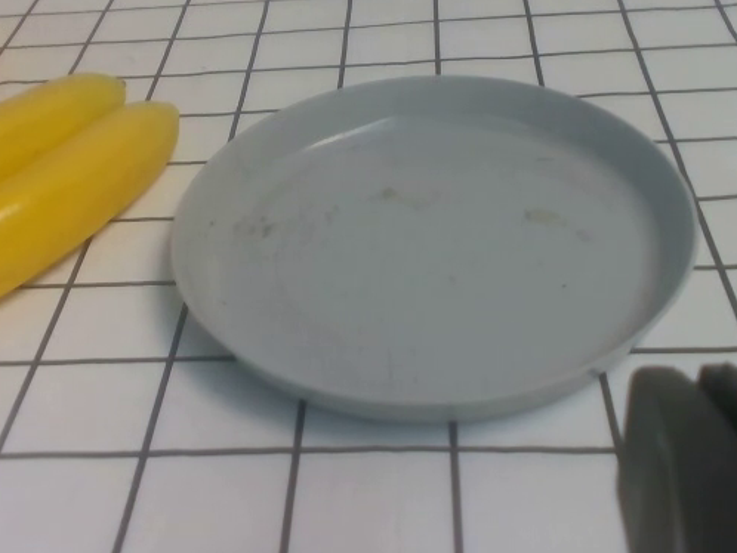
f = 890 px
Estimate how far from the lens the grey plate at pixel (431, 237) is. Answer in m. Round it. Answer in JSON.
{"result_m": 0.35}
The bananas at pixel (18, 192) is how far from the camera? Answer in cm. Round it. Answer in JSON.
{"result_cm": 34}
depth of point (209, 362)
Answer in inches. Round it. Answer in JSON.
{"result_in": 12}
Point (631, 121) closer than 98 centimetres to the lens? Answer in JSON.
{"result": true}
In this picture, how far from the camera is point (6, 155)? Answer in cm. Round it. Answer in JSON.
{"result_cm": 37}
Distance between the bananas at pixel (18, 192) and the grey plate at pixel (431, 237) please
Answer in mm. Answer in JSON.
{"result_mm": 160}
